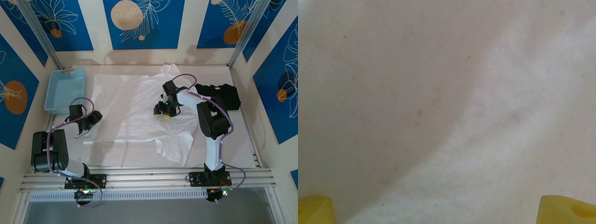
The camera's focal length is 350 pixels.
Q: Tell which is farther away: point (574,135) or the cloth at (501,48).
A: That would be point (574,135).
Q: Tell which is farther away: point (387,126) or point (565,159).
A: That would be point (565,159).
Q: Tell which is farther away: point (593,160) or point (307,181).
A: That would be point (593,160).
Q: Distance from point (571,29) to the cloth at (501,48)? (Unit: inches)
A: Around 1.7 inches, point to point.
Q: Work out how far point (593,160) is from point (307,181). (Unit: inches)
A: Best guess: 5.0 inches.
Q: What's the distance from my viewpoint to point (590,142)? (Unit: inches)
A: That's 6.4 inches.
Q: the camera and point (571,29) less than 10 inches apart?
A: Yes
